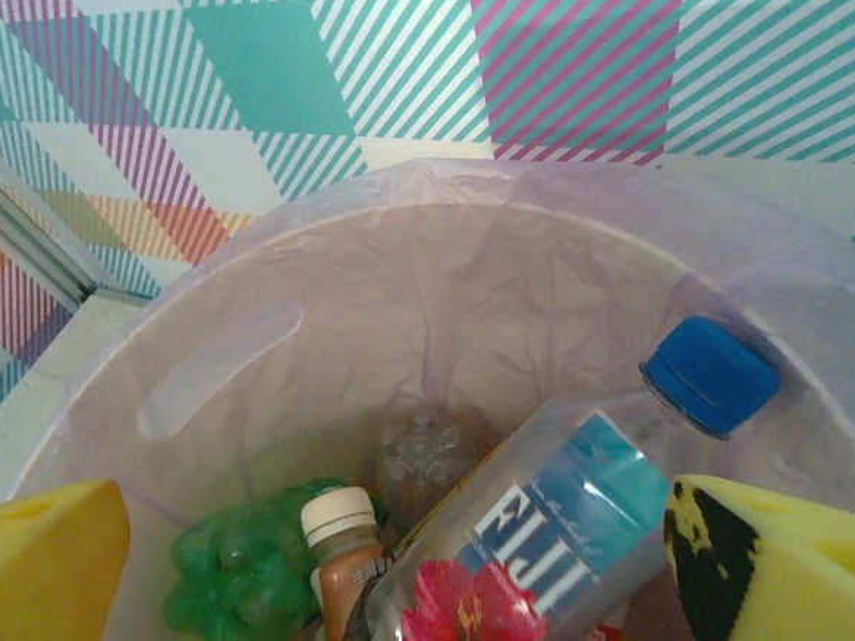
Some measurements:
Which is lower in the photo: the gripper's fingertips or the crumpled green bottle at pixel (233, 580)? the crumpled green bottle at pixel (233, 580)
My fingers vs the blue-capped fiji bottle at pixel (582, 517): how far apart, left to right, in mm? 57 mm to the right
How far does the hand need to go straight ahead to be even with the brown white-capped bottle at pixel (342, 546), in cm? 10.4 cm
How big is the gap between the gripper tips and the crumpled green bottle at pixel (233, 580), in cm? 17.8 cm
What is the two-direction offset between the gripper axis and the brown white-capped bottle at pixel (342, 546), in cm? 2.0 cm to the left / 13.3 cm down
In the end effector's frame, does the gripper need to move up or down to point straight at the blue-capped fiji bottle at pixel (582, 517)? down
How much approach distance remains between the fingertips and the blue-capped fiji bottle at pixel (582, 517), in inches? 2.2 in
